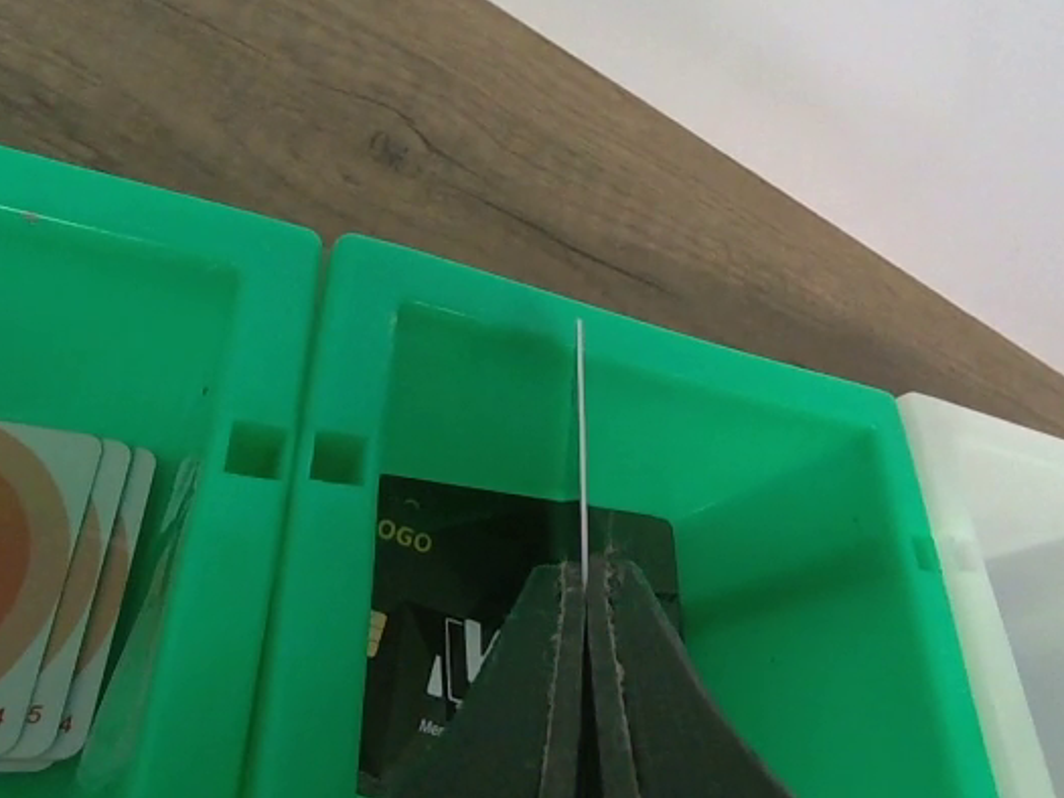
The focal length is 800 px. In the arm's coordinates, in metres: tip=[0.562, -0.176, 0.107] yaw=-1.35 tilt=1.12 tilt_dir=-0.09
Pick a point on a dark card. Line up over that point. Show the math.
Dark card: at (420, 630)
Where the gripper would land: (367, 703)
Error right in the picture ≈ 0.009 m
Error up in the picture ≈ 0.014 m
Picture right, in the arm's axes = (cos(yaw), sin(yaw)) = (cos(-1.35), sin(-1.35)) = (0.219, -0.976)
Picture up, in the arm's axes = (-sin(yaw), cos(yaw)) = (0.976, 0.219)
Move = error right · picture right + error up · picture up = 0.009 · (0.219, -0.976) + 0.014 · (0.976, 0.219) = (0.016, -0.006) m
Target = tip + move = (0.562, -0.176) + (0.016, -0.006) = (0.578, -0.182) m
Length of the move = √(0.016² + (-0.006)²) = 0.017 m
Lined up before moving (within 0.02 m)? 0.017 < 0.02, so yes
